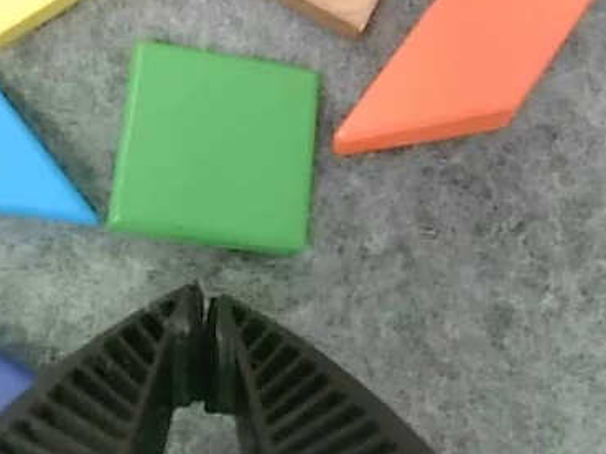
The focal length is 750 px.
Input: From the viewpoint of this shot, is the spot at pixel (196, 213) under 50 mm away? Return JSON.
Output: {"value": false}
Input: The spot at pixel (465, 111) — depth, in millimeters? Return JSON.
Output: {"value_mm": 145}
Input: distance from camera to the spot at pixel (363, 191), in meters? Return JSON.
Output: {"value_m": 0.149}
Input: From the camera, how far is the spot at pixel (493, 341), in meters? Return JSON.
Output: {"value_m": 0.155}
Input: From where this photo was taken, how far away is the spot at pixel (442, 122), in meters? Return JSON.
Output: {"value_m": 0.143}
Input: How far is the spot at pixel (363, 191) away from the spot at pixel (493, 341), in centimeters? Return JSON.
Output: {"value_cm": 4.0}
